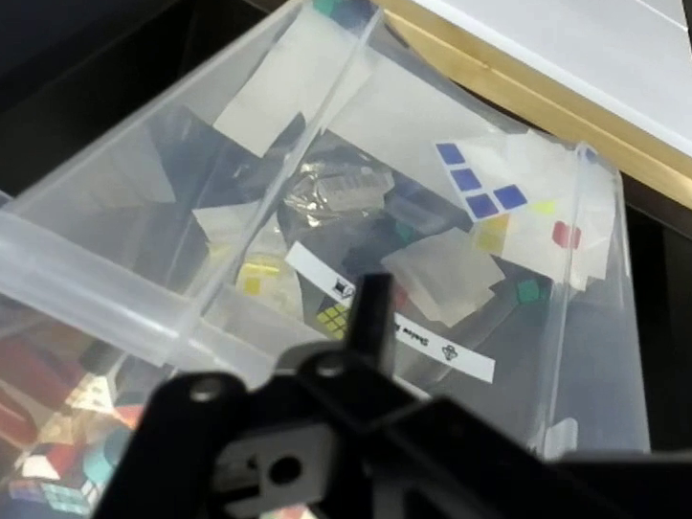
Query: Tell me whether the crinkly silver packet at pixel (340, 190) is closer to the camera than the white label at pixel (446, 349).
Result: no
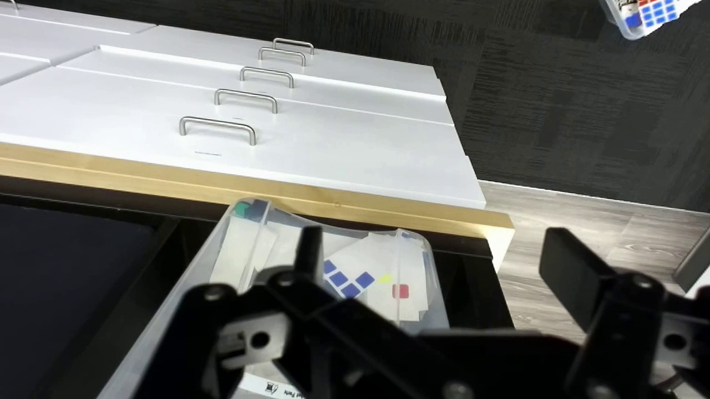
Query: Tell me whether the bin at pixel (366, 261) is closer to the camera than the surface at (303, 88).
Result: yes
